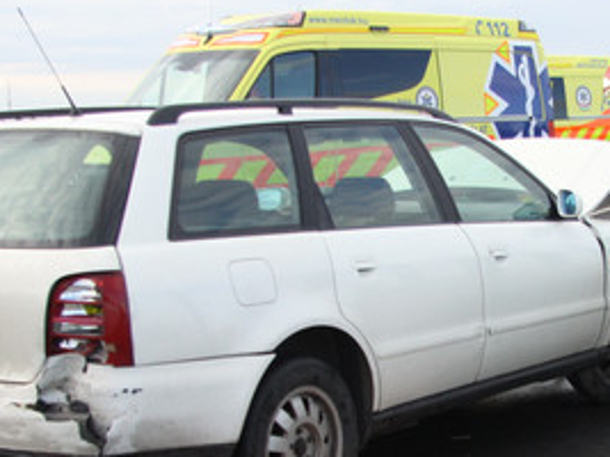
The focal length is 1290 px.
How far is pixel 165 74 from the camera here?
43.6 feet

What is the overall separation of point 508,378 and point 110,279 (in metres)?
2.17

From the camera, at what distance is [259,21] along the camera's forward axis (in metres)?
13.0

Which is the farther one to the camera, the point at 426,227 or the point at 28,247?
the point at 426,227

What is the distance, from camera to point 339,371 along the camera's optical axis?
497cm

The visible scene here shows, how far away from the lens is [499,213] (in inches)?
234

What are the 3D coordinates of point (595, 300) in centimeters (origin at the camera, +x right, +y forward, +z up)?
(143, 628, -35)

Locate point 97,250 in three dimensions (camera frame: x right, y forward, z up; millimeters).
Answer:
(-666, 4328, -74)

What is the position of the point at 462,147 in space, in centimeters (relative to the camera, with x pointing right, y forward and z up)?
(72, 592, 37)

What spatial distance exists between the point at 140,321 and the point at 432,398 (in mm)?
1551

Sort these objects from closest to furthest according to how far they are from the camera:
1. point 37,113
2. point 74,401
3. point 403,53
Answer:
point 74,401
point 37,113
point 403,53

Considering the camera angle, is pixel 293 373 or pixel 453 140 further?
pixel 453 140

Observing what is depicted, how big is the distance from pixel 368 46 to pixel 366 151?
7795mm

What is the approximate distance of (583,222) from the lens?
6.39 metres

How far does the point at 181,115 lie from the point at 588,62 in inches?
697

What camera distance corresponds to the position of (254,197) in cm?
484

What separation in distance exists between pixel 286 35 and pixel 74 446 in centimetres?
874

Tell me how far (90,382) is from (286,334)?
2.40 feet

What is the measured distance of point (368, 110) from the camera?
5613mm

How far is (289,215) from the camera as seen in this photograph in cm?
491

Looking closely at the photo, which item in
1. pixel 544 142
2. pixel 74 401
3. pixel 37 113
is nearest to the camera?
pixel 74 401

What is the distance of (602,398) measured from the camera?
22.3 feet

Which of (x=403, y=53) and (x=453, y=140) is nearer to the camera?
(x=453, y=140)
